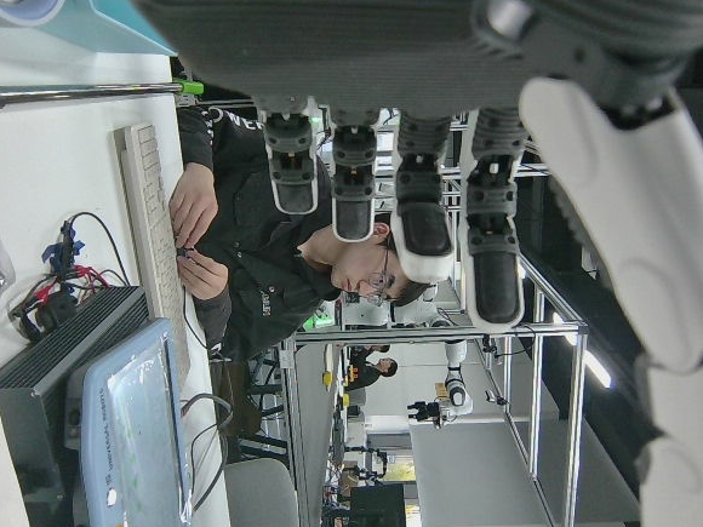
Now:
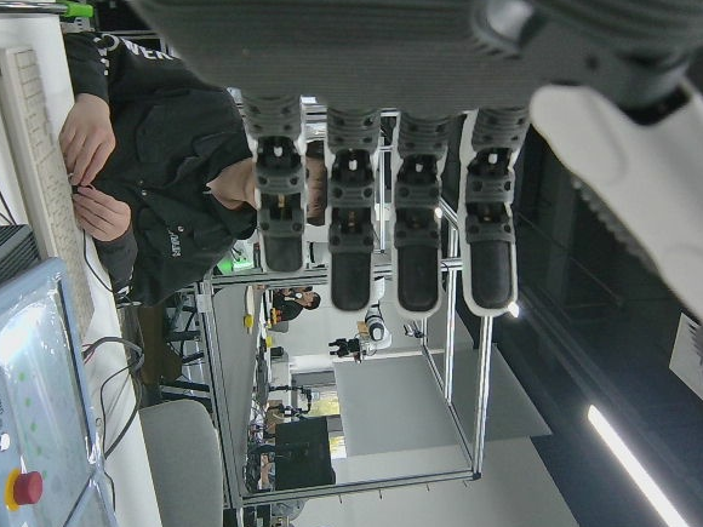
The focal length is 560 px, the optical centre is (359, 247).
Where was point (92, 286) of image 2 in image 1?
[190, 343]
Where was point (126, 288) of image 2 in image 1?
[218, 345]
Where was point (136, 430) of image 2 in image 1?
[220, 487]
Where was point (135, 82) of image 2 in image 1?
[235, 151]
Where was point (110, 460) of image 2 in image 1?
[197, 517]
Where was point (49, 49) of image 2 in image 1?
[165, 124]
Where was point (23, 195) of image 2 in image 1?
[137, 258]
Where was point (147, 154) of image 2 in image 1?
[244, 217]
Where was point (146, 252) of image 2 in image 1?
[238, 311]
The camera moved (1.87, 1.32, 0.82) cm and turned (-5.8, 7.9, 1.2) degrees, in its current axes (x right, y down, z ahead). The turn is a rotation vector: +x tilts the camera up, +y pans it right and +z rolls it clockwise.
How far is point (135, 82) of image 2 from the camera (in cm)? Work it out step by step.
In image 1: (235, 151)
Lens distortion: small
Without the rotation = (235, 151) rotated by (5.8, -7.9, -1.2) degrees = (144, 90)
Shift in x = 144 - 135 = 9 px, too small to triangulate
Depth by eye ≈ 116.8 cm
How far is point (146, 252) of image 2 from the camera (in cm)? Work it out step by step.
In image 1: (238, 311)
Lens distortion: small
Without the rotation = (238, 311) rotated by (5.8, -7.9, -1.2) degrees = (156, 259)
Shift in x = 156 - 146 = 10 px
Pixels from centre = 156 - 359 = -203 px
Depth = (focal length * move right - pixels from centre * move ahead) / shift = (560 * 1.87 - (-203) * 0.82) / 10 = (1047.2 - (-166.46)) / 10 = 1213.66 / 10 = 121.4 cm
